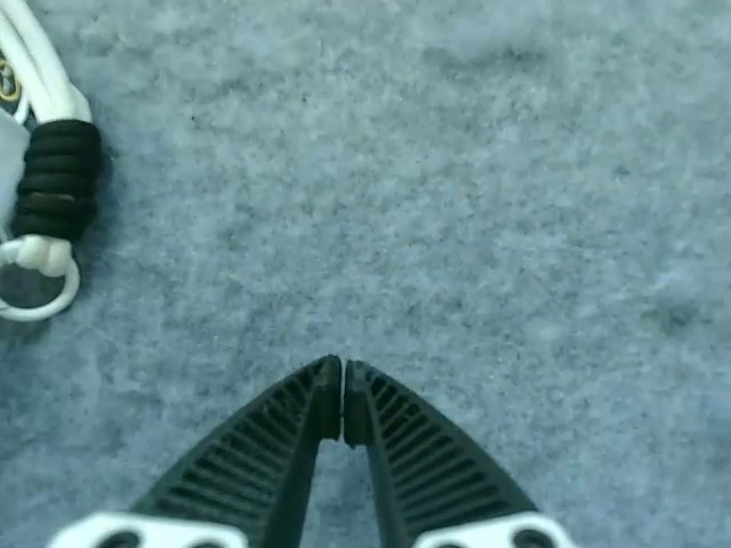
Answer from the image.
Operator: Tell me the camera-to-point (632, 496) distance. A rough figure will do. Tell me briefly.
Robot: It's roughly 12 cm from the lens.
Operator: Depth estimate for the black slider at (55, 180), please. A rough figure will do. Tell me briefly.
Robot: Roughly 14 cm.
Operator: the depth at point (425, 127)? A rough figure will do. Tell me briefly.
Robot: 15 cm.
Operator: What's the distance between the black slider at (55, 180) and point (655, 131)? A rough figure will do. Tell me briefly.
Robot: 16 cm
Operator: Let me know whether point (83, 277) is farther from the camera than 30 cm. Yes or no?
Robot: no
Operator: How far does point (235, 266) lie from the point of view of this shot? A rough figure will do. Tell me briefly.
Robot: 14 cm from the camera.
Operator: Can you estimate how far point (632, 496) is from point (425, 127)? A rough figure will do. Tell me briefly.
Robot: About 11 cm, straight-line.
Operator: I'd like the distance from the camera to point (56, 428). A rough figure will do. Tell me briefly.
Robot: About 13 cm from the camera.
